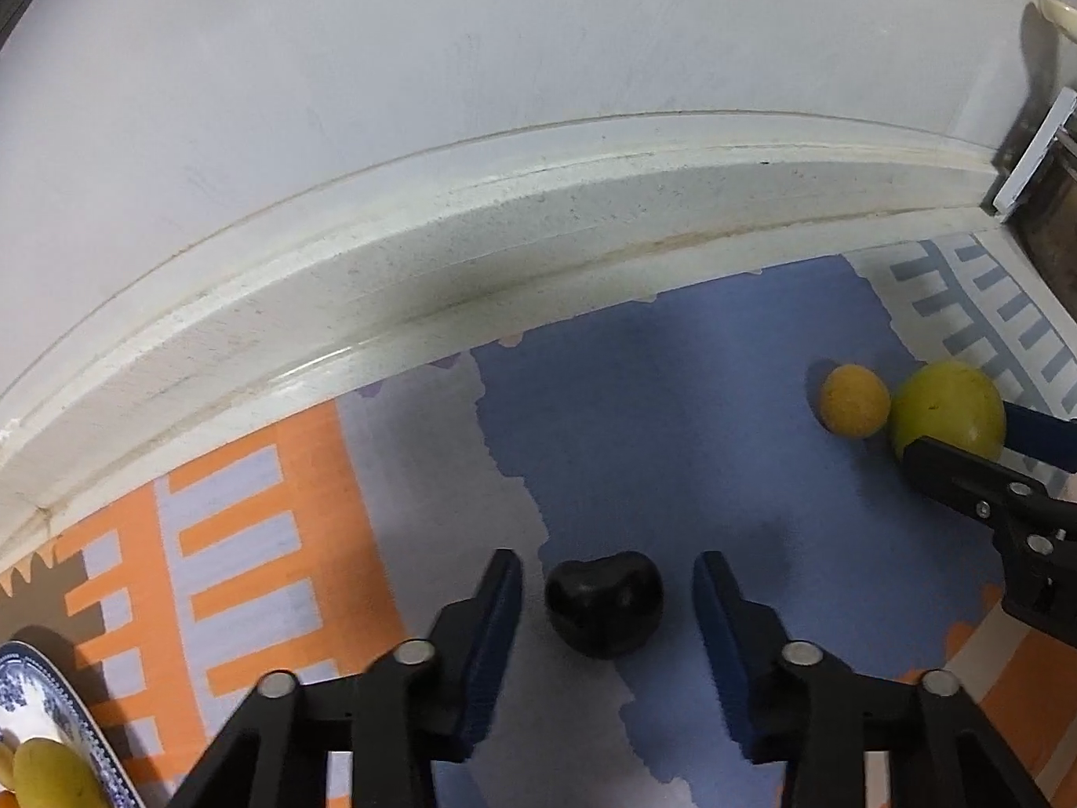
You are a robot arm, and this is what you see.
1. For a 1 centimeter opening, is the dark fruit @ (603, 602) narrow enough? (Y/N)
N
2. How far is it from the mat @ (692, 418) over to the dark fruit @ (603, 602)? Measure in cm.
7.7
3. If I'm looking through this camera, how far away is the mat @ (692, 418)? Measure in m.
0.164
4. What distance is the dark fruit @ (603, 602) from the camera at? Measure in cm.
11.0
